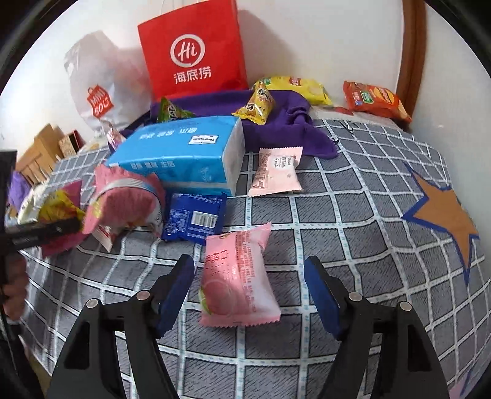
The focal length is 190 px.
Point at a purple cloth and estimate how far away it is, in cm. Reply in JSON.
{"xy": [276, 129], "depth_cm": 21.4}
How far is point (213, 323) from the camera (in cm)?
8.8
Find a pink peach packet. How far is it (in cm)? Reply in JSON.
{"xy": [236, 276], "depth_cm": 9.5}
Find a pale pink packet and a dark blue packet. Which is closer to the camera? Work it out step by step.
Pale pink packet: pixel (276, 172), depth ≈ 18.9 cm
Dark blue packet: pixel (193, 218), depth ≈ 16.1 cm
Compare the depths: 16.1 < 18.9
Closer: dark blue packet
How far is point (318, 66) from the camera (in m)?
0.371
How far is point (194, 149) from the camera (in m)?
0.158
